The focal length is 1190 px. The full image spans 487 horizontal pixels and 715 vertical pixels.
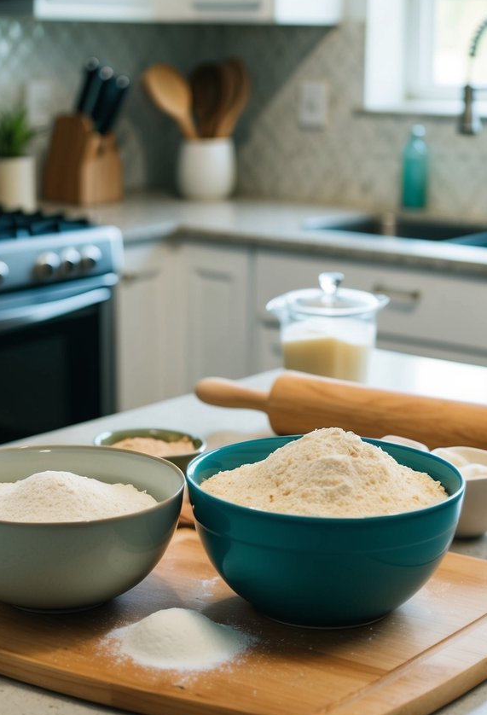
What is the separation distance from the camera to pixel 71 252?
2.81 m

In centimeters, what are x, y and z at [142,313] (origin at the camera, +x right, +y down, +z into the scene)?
(-28, -12, 330)

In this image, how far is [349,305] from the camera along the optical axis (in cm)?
156

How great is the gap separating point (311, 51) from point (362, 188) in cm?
47

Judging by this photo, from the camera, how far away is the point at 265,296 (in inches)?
125

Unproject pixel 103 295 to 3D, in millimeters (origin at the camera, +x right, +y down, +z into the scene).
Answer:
(-348, -154, 2961)

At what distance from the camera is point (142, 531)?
3.01 feet

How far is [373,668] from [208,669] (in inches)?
4.7

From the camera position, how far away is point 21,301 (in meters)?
2.73

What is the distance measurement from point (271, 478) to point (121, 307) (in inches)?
90.4

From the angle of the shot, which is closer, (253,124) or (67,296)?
(67,296)

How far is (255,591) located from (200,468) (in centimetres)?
14

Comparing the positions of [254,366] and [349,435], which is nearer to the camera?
[349,435]

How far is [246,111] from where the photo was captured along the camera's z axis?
3.95m

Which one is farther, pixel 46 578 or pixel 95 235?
pixel 95 235

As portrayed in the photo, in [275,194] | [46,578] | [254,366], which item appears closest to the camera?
[46,578]

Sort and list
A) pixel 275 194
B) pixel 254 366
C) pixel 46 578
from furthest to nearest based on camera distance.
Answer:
pixel 275 194 → pixel 254 366 → pixel 46 578

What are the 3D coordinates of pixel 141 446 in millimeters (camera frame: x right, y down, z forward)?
(-113, 98, 1325)

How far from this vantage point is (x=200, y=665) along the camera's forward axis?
2.89ft

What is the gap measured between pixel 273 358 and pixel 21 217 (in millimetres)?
762

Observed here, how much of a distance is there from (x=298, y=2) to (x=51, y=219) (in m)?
1.07

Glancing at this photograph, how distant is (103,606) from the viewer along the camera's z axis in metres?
0.98

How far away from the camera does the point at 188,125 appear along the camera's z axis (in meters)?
3.72
